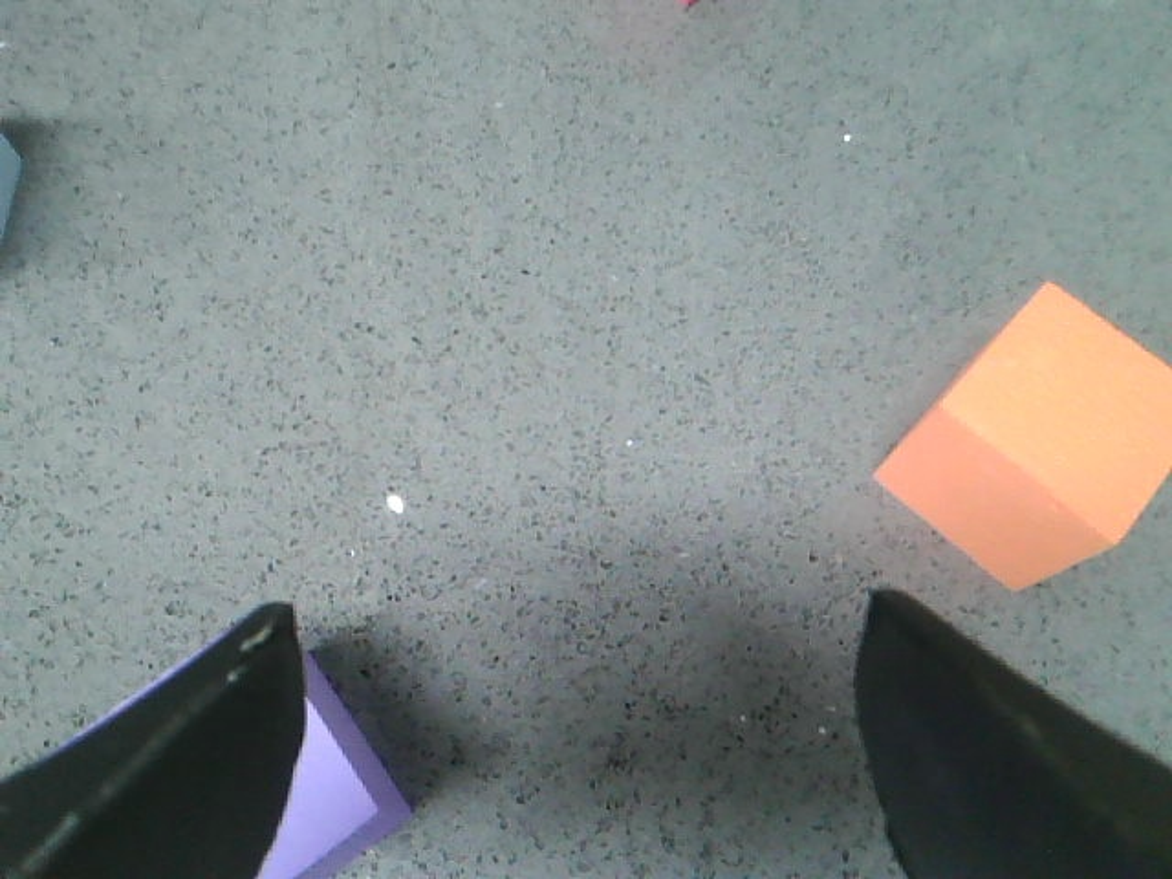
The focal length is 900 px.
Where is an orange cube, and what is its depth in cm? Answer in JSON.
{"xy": [1039, 456], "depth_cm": 25.8}
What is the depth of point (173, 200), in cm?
35.2
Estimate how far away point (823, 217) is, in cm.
36.3
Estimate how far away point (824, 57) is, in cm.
39.7
